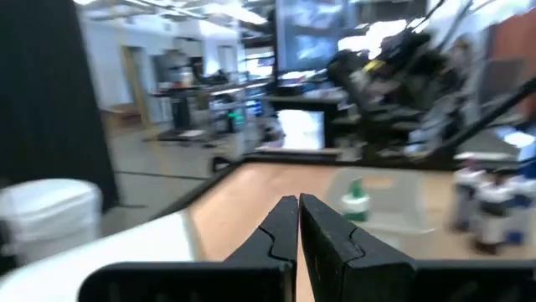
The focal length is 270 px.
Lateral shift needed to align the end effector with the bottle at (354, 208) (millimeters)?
right by 94 millimeters

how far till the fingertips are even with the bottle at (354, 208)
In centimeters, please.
19.8 centimeters

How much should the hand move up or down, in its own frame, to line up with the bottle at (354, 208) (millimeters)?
down by 124 millimeters

